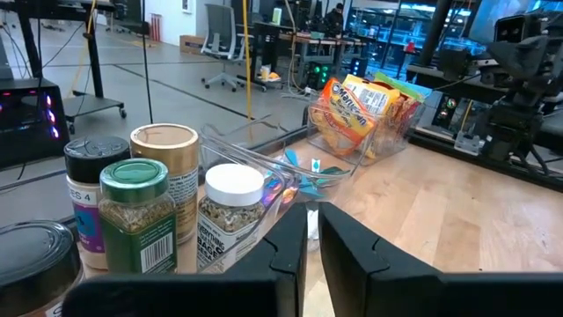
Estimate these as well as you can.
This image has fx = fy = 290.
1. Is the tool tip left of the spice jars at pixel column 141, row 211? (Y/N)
N.
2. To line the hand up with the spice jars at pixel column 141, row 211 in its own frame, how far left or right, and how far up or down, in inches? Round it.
Left 4 inches / down 2 inches.
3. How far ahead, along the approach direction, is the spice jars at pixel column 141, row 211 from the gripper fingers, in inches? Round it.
3 inches.
